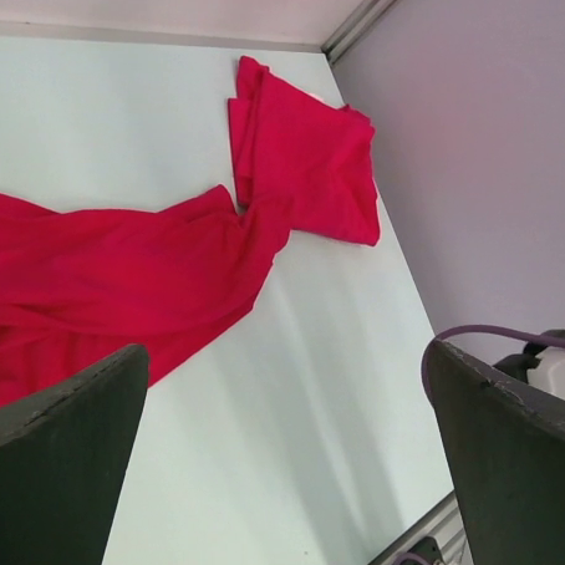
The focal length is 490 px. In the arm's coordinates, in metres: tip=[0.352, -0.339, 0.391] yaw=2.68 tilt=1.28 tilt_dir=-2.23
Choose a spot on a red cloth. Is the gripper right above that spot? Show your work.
Red cloth: at (15, 293)
Spot straight below the gripper: (66, 431)
Offset right in the picture ≈ -0.064 m
Offset up in the picture ≈ 0.117 m
Picture right, in the arm's axes = (cos(yaw), sin(yaw)) = (cos(2.68), sin(2.68)) = (-0.895, 0.445)
Picture up, in the arm's axes = (-sin(yaw), cos(yaw)) = (-0.445, -0.895)
Move = offset right * picture right + offset up * picture up = -0.064 * (-0.895, 0.445) + 0.117 * (-0.445, -0.895) = (0.005, -0.133) m
Goal = tip + move = (0.352, -0.339) + (0.005, -0.133) = (0.357, -0.472) m
Distance to move = sqrt(0.005^2 + (-0.133)^2) = 0.133 m
Lined up (within 0.02 m)? 0.133 >= 0.02, so no
